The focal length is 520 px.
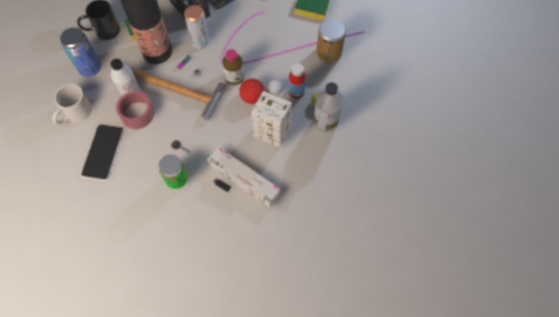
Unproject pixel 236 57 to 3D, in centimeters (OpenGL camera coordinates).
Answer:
(-11.3, 26.7, -137.0)

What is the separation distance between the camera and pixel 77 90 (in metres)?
1.389

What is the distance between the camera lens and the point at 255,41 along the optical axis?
151.7 centimetres

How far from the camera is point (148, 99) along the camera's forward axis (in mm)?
1383

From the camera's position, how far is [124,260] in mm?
1255

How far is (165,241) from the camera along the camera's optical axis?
1275 mm

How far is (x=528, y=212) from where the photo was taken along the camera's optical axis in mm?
1304

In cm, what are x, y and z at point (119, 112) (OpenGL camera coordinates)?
(-42.5, 12.3, -136.8)

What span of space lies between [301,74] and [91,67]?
0.587 meters

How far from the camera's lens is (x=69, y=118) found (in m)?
1.394

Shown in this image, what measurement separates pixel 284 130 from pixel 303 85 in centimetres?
14.5

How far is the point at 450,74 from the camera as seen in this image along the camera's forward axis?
146.8 cm

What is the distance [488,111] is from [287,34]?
60.0cm

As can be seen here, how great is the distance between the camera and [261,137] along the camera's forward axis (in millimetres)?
1376

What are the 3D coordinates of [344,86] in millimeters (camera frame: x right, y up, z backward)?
(182, 201, -1454)
